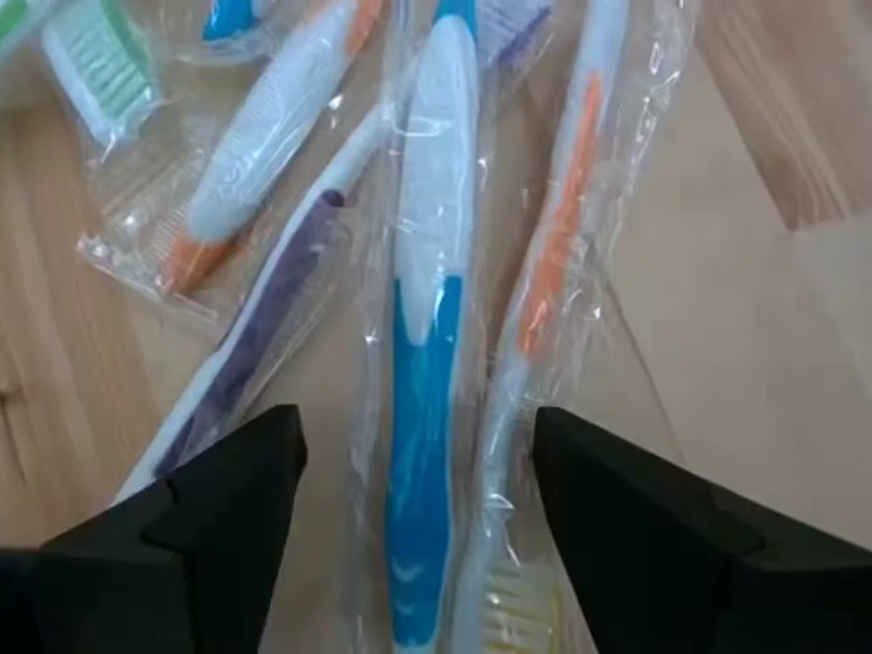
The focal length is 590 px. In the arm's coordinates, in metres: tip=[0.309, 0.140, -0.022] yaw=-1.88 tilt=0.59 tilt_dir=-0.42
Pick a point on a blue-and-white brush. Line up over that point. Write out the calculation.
Blue-and-white brush: at (426, 346)
Going straight down, the gripper lands at: (417, 430)
Offset right in the image ≈ 0.000 m
Offset up in the image ≈ 0.014 m
Image right, in the arm's axes = (cos(yaw), sin(yaw)) = (cos(-1.88), sin(-1.88)) = (-0.304, -0.953)
Image up, in the arm's axes = (-sin(yaw), cos(yaw)) = (0.953, -0.304)
Move = offset right × image right + offset up × image up = 0.000 × (-0.304, -0.953) + 0.014 × (0.953, -0.304) = (0.013, -0.004) m
Goal = tip + move = (0.309, 0.140) + (0.013, -0.004) = (0.322, 0.136) m
Length of the move = √(0.013² + (-0.004)²) = 0.014 m
Already lined up (within 0.02 m)? 0.014 < 0.02, so yes
